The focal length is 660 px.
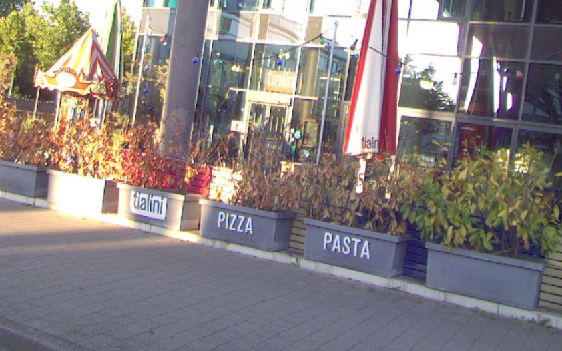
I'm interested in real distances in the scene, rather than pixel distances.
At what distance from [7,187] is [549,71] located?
11276 millimetres

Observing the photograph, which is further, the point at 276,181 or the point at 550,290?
the point at 276,181

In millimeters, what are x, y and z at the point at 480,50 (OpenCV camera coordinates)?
(4381, -2674, 14635)

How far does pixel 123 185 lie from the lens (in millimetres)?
8091

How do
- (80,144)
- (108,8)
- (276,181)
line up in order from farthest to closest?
(108,8) > (80,144) > (276,181)

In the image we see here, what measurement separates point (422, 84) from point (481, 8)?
61.9 m

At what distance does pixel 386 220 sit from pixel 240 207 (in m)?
1.72

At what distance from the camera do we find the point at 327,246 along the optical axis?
6.90 m

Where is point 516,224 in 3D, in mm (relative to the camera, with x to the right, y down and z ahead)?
(2080, 409, 6041)

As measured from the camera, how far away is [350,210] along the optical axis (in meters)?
7.25

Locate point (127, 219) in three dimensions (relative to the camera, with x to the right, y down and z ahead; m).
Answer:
(-1.93, 0.52, 8.15)

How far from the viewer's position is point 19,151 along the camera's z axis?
8992mm

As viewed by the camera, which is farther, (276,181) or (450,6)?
(450,6)

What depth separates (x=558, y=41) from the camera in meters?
14.0

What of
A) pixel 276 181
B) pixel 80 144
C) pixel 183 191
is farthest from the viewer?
pixel 80 144

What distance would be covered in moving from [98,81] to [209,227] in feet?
16.4

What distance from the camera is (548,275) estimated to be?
21.1 feet

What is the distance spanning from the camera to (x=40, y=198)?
8888mm

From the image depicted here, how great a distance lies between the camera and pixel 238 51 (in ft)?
63.6

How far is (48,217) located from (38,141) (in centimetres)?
122

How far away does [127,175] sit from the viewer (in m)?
8.76

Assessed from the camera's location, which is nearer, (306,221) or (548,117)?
(306,221)

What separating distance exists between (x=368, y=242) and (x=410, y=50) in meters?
9.61
